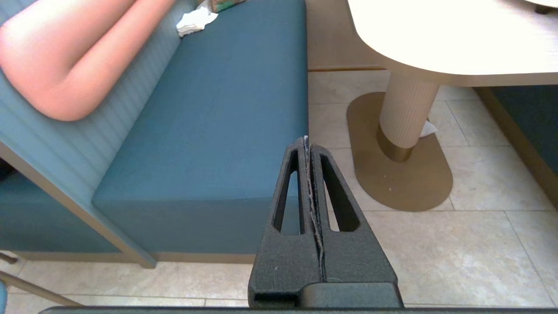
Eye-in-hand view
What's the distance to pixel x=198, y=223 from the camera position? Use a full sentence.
The depth of pixel x=198, y=223 is 71.5 cm.

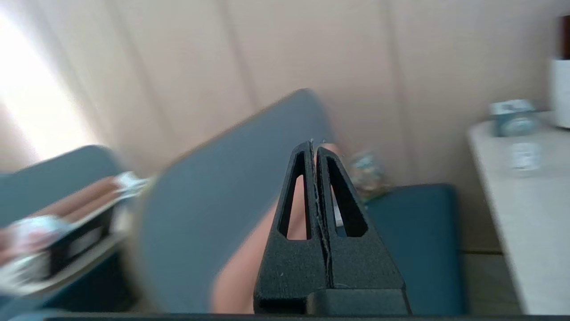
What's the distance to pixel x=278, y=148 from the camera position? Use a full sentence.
The depth of pixel x=278, y=148 is 101.2 cm.

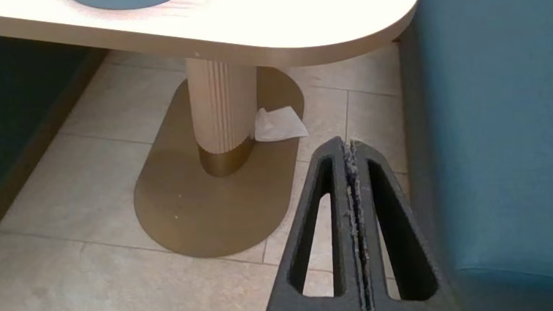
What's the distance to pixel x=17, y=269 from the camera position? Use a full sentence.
The depth of pixel x=17, y=269 is 101.7 cm.

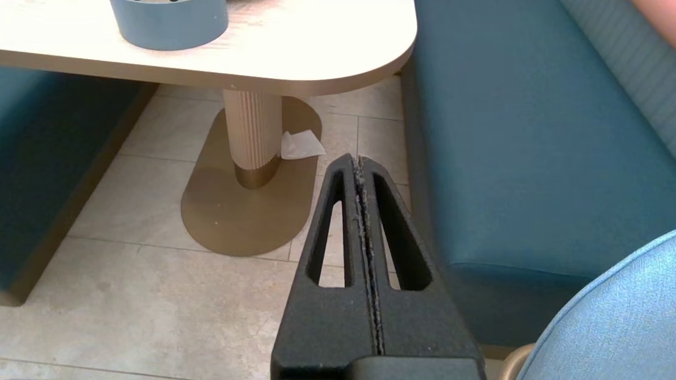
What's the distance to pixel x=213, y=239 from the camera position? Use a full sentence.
The depth of pixel x=213, y=239 is 105.5 cm.

